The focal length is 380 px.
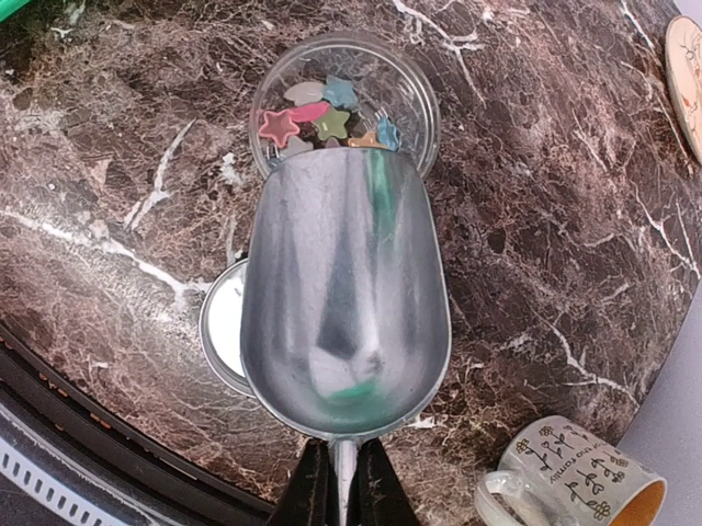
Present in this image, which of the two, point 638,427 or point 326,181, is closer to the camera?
point 326,181

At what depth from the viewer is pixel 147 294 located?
0.198 meters

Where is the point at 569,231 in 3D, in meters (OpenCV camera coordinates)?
(0.176, -0.025, 0.252)

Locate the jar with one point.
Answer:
(422,99)

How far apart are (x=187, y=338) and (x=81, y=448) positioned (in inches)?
4.88

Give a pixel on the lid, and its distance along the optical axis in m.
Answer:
(218, 329), 0.206 m

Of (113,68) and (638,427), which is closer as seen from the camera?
(113,68)

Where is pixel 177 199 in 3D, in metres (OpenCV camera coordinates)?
(-0.092, -0.036, 0.197)

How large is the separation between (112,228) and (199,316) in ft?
0.241

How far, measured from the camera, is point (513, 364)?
253 millimetres

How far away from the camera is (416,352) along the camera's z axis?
0.303 feet

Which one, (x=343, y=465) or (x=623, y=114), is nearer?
(x=343, y=465)

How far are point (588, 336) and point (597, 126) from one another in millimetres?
178

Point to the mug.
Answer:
(570, 483)

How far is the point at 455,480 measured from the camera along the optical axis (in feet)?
0.838

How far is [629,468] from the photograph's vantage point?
0.553ft

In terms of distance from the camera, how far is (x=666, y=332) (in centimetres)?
29.8

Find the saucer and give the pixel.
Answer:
(686, 55)

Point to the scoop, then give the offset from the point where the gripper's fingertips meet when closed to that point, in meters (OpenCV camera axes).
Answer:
(343, 296), offset (0.000, -0.044, 0.001)

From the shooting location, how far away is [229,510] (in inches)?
8.64

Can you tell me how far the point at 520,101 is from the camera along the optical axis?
23.3 centimetres

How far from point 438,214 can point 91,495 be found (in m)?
0.316
